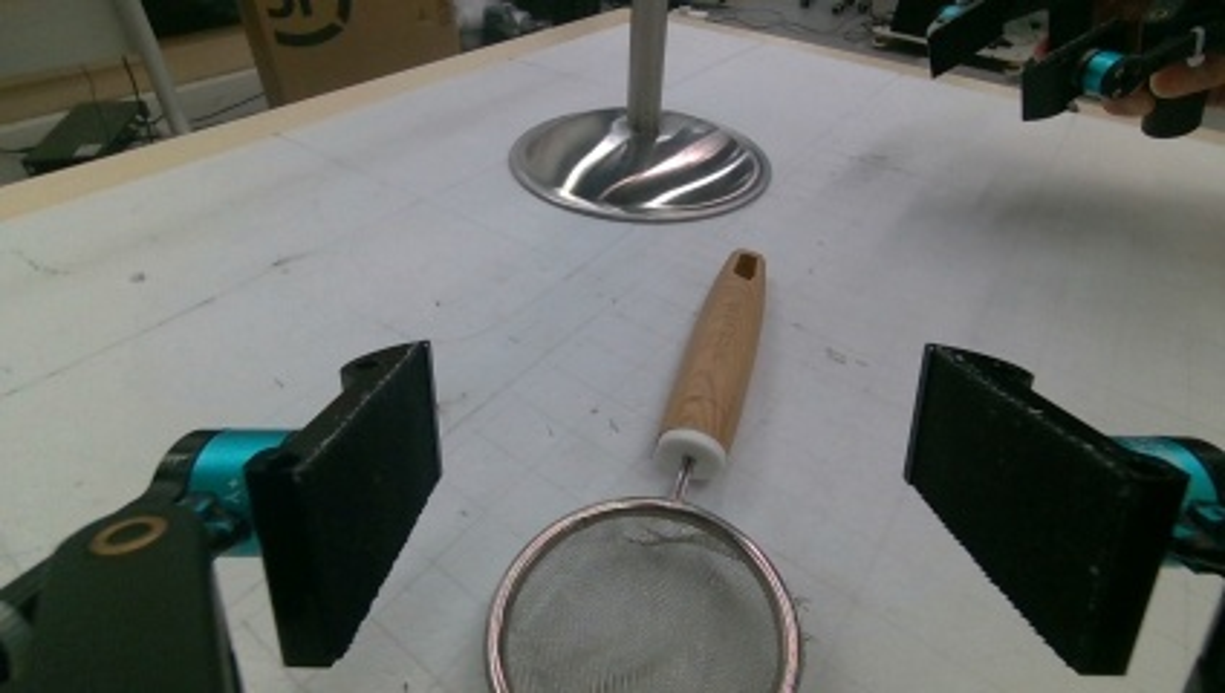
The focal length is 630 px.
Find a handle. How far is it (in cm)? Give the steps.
Position in the image: (720, 353)
Endpoints: (684, 353), (748, 372)
Apparent size = sqrt((748 - 684)^2 + (372 - 353)^2) = 67 px
Physical size ≈ 2.2 cm
Depth = focal length * physical size / apparent size = 630 * 2.2 / 67 = 20.7 cm
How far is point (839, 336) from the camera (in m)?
0.248
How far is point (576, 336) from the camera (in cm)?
24.1
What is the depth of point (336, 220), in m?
0.299
